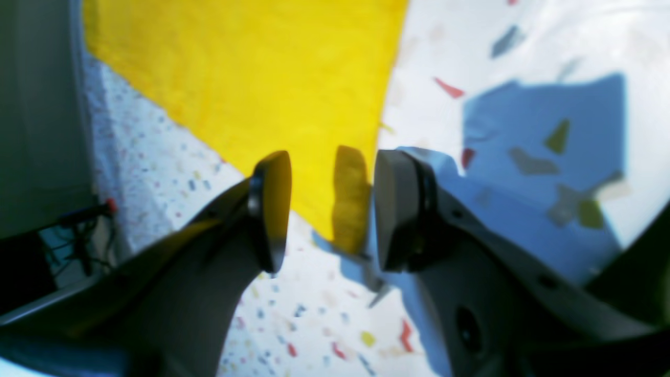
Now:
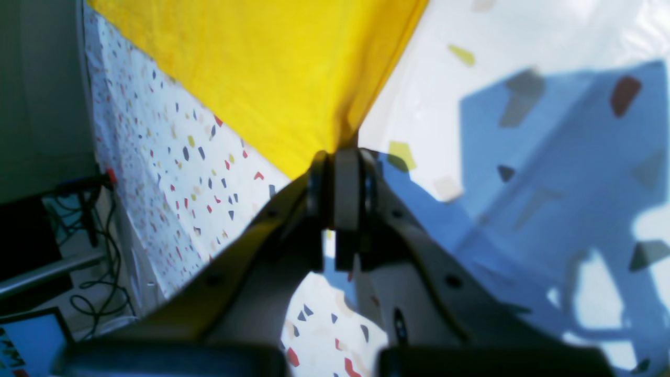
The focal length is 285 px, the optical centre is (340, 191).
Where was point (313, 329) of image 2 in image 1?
[314, 325]
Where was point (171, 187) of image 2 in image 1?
[178, 214]
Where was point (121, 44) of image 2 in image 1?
[127, 91]
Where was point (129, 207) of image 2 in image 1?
[130, 234]
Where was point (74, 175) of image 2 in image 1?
[73, 206]
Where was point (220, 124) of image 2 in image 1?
[224, 163]
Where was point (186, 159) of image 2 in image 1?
[192, 190]
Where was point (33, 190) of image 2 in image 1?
[34, 224]
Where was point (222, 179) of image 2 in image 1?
hidden
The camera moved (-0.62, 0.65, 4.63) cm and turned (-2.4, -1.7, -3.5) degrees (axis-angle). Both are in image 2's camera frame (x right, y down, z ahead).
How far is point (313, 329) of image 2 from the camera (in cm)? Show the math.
Same point in image 1: (314, 325)
Lens distortion: small
Corrected for the turn = (314, 325) rotated by (2.4, 1.7, 3.5) degrees = (315, 309)
Shift in y = 309 - 329 = -20 px
Pixels from centre = 309 - 191 = 118 px
Depth = (focal length * move down - pixels from centre * move ahead) / shift = (285 * 0.65 - 118 * 4.63) / (-20) = (185.25 - 546.34) / (-20) = -361.09 / (-20) = 18.1 cm
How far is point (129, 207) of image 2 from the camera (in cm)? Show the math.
Same point in image 1: (130, 234)
Lens distortion: small
Corrected for the turn = (130, 234) rotated by (2.4, 1.7, 3.5) degrees = (142, 209)
Shift in x = 142 - 129 = 13 px
Pixels from centre = 142 - 340 = -198 px
Depth = (focal length * move right - pixels from centre * move ahead) / shift = (285 * (-0.62) - (-198) * 4.63) / 13 = (-176.7 - (-916.74)) / 13 = 740.04 / 13 = 56.9 cm
